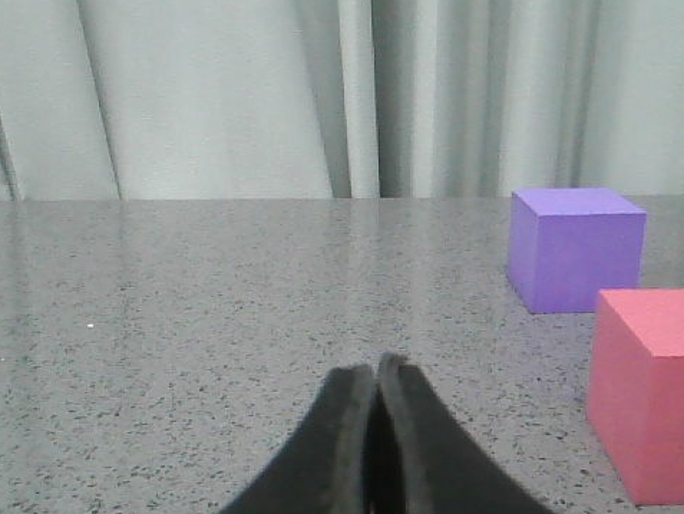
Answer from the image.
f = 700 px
Q: Tell me the distance from the viewpoint to the point at <300, 333>. I need it in inches. No need to be exact. Leave out the unit.
A: 15
Q: how far is it the point at <300, 333> to the point at <357, 66>
I need it in inches. No need to be exact. Leave out the unit.
A: 13
Q: How much deeper does the point at <357, 66> sit in the image than the point at <248, 464> (inches)? No need to be exact. Leave out the unit.
A: 14
Q: which is deeper the point at <50, 142> or the point at <575, 450>
A: point at <50, 142>
Q: Say whether the point at <364, 399> sits closer to the lens than the point at <469, 187> does.
A: Yes.
Q: Roughly how far is the point at <575, 450> from the point at <469, 187> in the actual scene (inches)? No need to be exact. Leave out the unit.
A: 17
